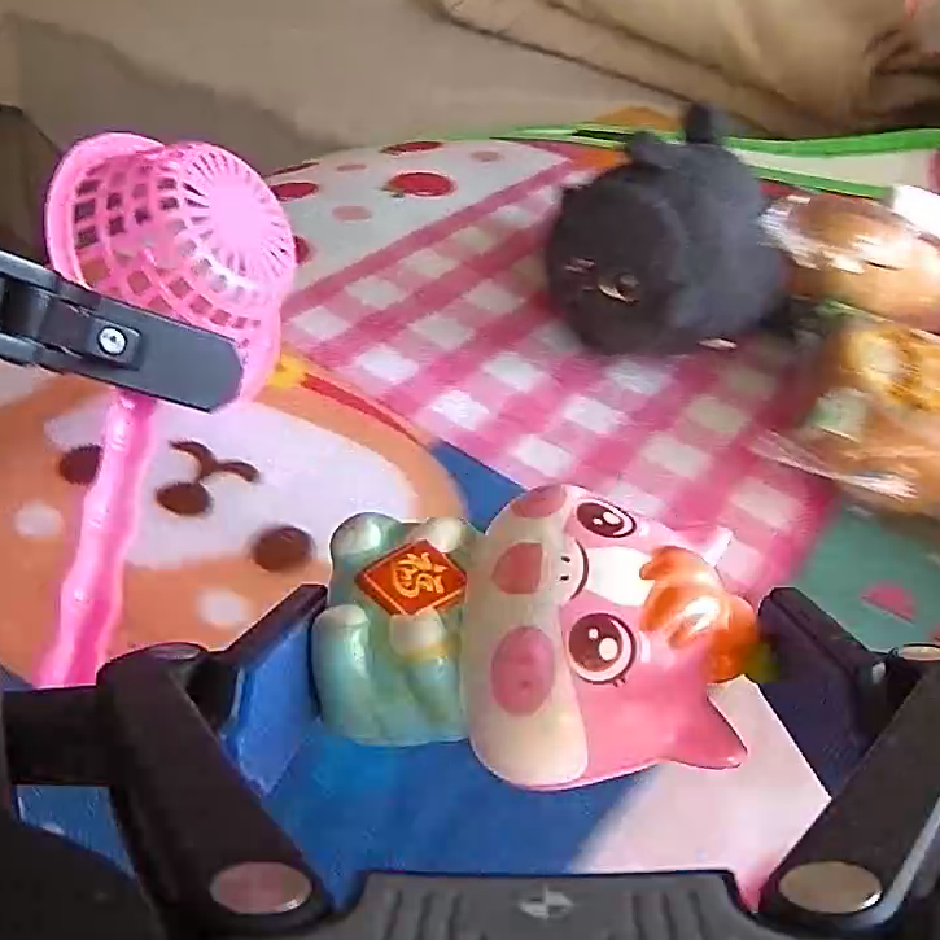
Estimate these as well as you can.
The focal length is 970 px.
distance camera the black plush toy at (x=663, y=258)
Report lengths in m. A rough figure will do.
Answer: 0.30 metres
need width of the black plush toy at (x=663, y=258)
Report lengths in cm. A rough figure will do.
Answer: 8 centimetres
